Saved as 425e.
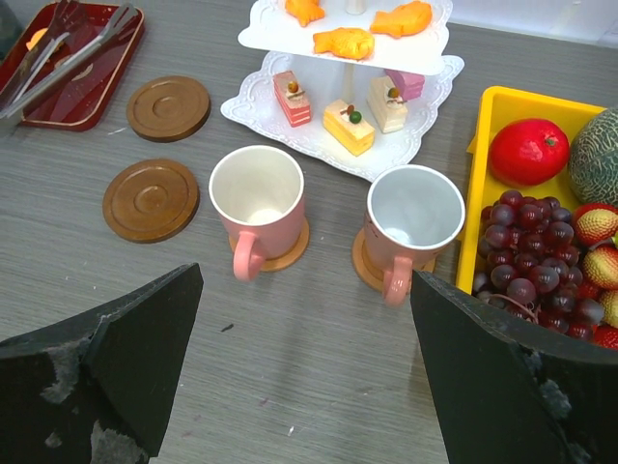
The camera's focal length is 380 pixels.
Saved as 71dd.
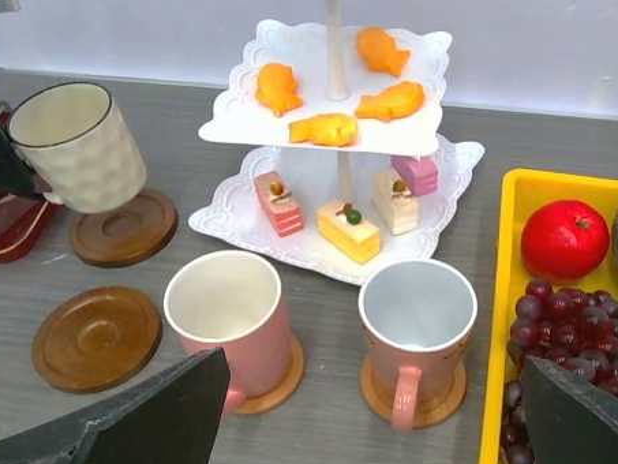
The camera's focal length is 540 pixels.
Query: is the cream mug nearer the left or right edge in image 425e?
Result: right
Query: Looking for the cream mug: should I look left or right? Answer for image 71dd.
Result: left
